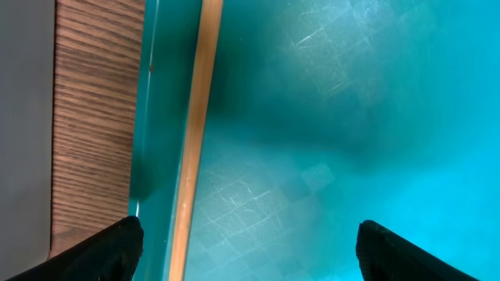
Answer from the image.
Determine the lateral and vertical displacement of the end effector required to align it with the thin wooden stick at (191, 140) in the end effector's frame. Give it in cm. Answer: Left 2.6 cm and up 2.2 cm.
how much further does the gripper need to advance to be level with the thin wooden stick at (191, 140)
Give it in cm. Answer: About 3.3 cm.
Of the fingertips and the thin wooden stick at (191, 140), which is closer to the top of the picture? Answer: The thin wooden stick at (191, 140).
